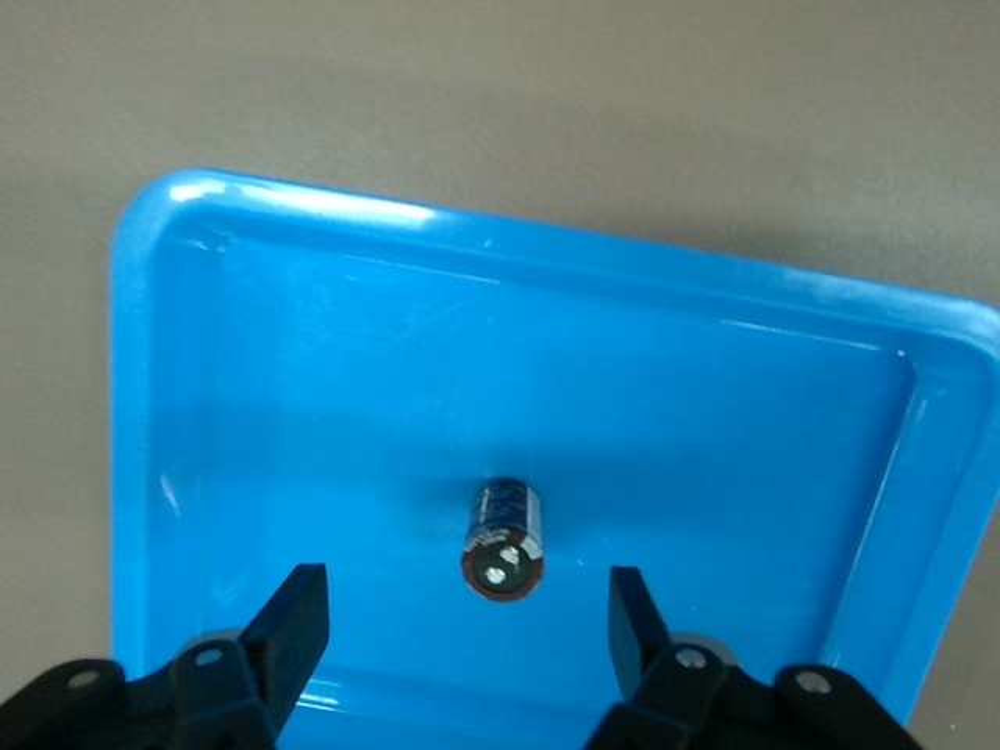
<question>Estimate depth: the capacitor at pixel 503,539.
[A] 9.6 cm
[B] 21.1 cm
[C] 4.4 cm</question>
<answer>[B] 21.1 cm</answer>
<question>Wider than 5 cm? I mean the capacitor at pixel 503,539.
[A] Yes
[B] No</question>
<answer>[B] No</answer>
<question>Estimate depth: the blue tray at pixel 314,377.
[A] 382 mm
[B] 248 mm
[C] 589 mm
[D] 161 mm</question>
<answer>[B] 248 mm</answer>
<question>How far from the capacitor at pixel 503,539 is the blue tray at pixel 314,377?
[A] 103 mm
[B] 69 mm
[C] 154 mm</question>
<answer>[A] 103 mm</answer>
